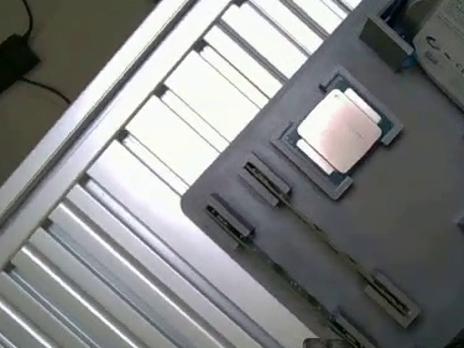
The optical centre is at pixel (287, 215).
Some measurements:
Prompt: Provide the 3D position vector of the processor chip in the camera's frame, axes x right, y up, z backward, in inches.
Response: (1.3, 2.0, -11.9)

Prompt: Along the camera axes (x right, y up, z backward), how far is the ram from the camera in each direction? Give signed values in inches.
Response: (0.8, -0.7, -12.6)

